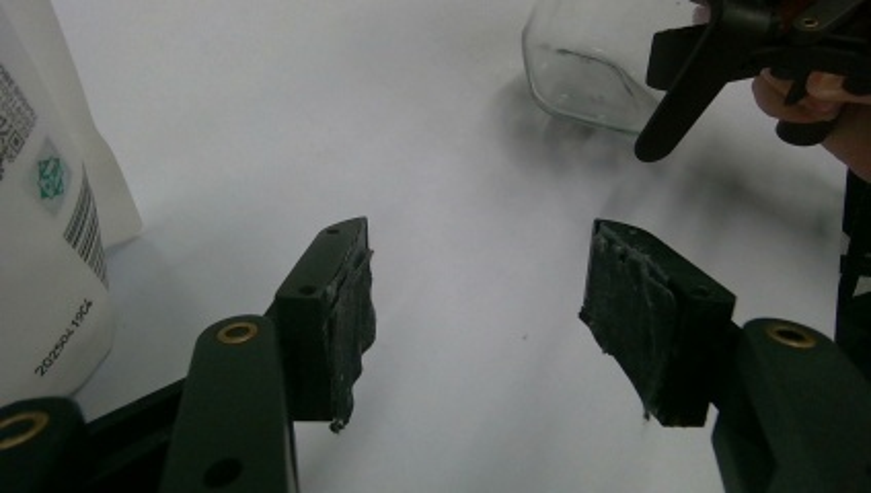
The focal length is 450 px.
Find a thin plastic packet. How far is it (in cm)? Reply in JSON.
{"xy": [68, 208], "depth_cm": 10.3}
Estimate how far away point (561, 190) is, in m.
0.226
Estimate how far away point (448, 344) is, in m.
0.166
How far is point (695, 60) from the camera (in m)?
0.172
